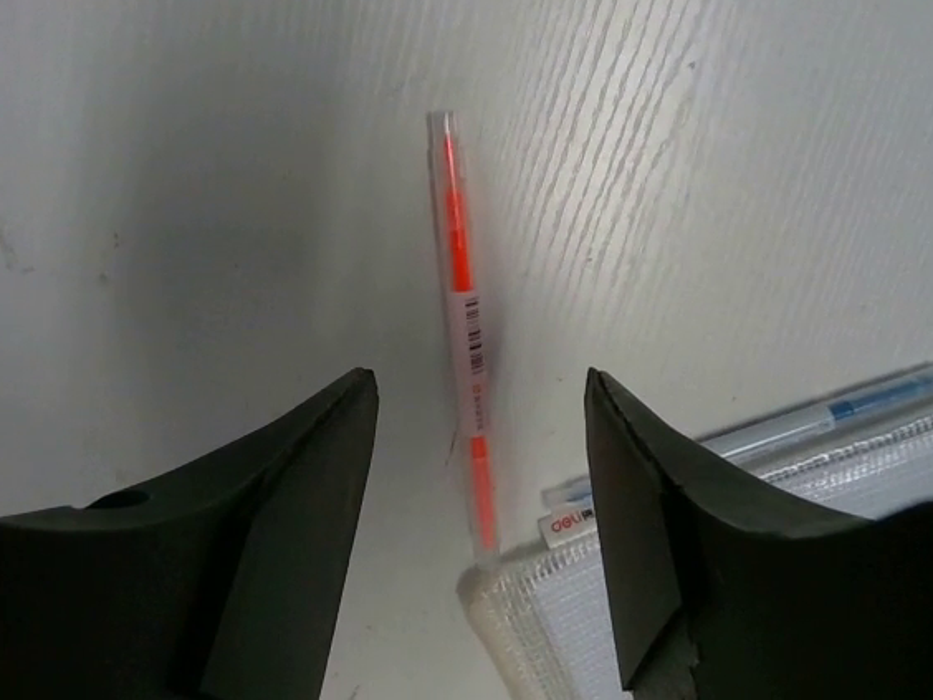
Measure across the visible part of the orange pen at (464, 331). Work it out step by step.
Real size ≈ 15.1 cm
Opposite edges: (443, 111), (487, 560)
Size in pixels = √((487 - 443)² + (560 - 111)²) = 451 px
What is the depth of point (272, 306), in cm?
19.7
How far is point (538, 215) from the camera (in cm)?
19.6
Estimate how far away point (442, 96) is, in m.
0.184
